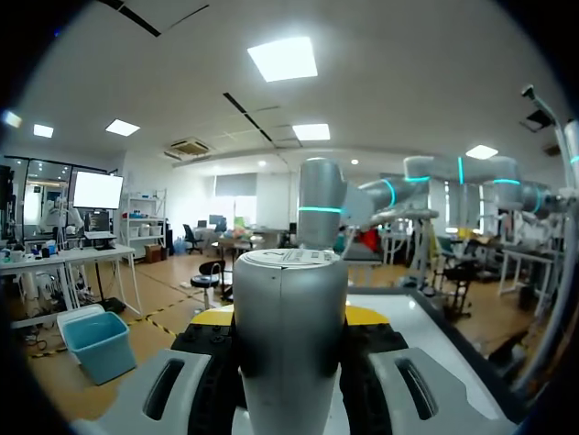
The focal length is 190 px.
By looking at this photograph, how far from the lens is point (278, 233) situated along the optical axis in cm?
485.4

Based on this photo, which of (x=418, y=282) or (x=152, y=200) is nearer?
(x=418, y=282)

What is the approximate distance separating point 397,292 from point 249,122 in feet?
10.179

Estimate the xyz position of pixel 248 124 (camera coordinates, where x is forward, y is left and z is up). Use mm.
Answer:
(2961, 689, 1570)

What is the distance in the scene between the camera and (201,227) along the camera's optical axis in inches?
211.25

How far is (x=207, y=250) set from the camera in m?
5.014

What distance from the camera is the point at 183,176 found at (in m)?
4.981

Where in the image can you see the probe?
(290,345)

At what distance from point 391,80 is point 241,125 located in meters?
2.426

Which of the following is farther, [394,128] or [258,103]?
[394,128]

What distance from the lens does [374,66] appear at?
1.412m

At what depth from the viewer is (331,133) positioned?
3265 millimetres

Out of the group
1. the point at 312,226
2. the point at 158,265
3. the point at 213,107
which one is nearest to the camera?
the point at 312,226

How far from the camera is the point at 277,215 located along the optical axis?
501.3cm

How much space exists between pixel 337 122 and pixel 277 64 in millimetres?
1613

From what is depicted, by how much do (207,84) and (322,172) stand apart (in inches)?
89.18

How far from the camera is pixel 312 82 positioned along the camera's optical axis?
1.846 metres

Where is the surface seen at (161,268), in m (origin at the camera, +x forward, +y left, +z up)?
(3.189, 2.569, -0.996)
